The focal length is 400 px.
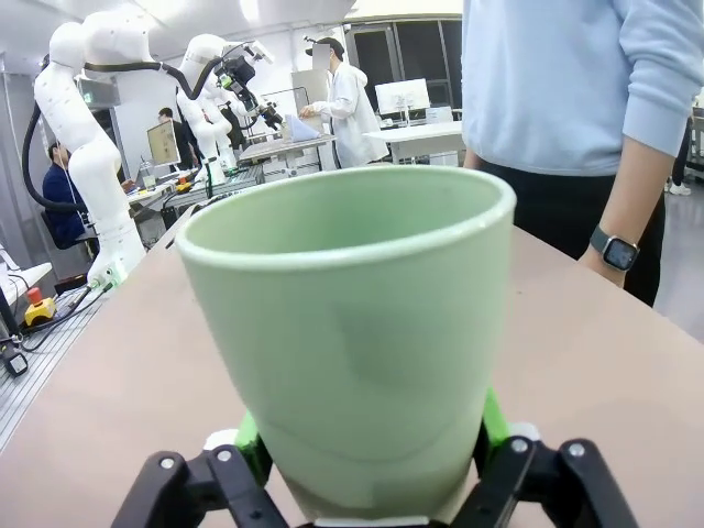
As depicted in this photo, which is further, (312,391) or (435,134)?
(435,134)

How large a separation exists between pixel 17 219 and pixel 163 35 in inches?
106.76

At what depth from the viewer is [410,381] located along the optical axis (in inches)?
2.90

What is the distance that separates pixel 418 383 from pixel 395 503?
0.151ft

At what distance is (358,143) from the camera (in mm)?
2459

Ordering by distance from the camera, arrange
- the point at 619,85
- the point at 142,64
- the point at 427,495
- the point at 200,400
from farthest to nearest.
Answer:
the point at 142,64 > the point at 619,85 > the point at 200,400 > the point at 427,495

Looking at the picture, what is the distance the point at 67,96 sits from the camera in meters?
0.721

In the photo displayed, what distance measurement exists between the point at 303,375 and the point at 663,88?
19.92 inches

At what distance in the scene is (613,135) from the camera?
1.404 ft

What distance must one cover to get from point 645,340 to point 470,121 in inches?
19.29

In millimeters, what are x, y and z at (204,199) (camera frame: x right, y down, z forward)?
(-927, -458, 2327)

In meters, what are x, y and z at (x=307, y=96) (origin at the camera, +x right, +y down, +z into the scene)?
(-0.667, -2.584, 5.389)

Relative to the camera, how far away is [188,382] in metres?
0.309

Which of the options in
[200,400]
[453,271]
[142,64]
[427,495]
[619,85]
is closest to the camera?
[453,271]

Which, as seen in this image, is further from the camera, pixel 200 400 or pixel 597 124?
pixel 597 124

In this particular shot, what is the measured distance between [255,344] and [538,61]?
0.555 metres

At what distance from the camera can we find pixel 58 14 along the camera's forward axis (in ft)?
7.261

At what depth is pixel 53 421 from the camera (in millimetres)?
271

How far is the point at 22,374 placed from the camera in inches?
24.16

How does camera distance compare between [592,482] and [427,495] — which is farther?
[427,495]

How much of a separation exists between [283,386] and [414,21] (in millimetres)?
6777

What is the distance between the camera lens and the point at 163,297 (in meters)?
0.490

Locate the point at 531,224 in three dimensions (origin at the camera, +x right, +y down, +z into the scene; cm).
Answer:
(27.8, -7.5, 57.3)
